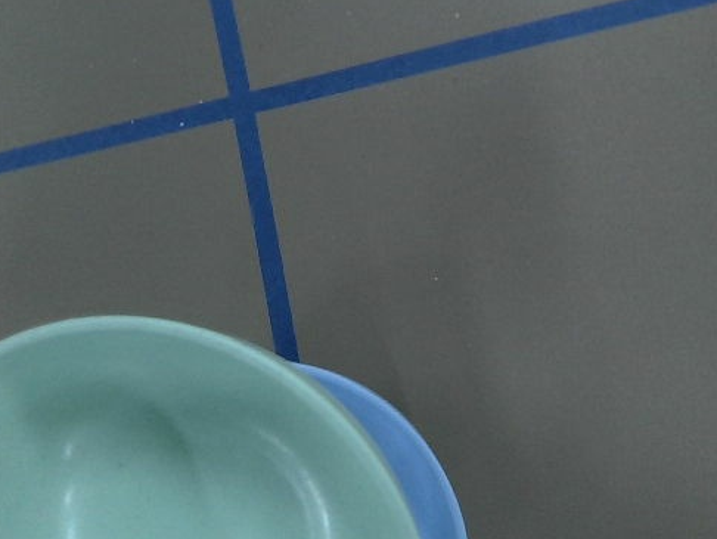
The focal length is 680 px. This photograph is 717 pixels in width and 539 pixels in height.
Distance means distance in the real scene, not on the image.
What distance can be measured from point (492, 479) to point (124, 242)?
189 millimetres

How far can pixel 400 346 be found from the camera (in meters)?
0.286

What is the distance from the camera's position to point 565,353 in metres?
0.274

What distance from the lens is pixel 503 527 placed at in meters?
0.280

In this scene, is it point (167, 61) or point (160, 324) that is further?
point (167, 61)

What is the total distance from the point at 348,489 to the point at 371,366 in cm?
10.6

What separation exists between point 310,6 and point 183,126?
0.251 ft

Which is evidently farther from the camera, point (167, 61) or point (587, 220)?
point (167, 61)

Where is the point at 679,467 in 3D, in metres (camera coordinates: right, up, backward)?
(0.125, -0.077, -0.267)

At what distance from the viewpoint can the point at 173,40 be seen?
11.85 inches

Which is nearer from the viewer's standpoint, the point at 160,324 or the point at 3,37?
the point at 160,324

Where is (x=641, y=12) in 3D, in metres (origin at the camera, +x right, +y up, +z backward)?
(0.113, 0.102, -0.266)

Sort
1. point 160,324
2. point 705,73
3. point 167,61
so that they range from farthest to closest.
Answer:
1. point 167,61
2. point 705,73
3. point 160,324

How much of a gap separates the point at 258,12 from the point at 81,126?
0.096 metres

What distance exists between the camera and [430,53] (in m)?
0.281

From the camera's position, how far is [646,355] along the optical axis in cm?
26.8

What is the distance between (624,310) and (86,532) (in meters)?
0.205

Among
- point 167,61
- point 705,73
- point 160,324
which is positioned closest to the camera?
point 160,324

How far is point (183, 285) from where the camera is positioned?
30.2 centimetres

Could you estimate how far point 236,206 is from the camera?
0.297 m

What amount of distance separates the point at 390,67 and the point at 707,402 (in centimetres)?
18.5

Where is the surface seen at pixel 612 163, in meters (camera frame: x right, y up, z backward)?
(0.102, 0.042, -0.269)

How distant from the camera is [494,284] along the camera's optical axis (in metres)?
0.278
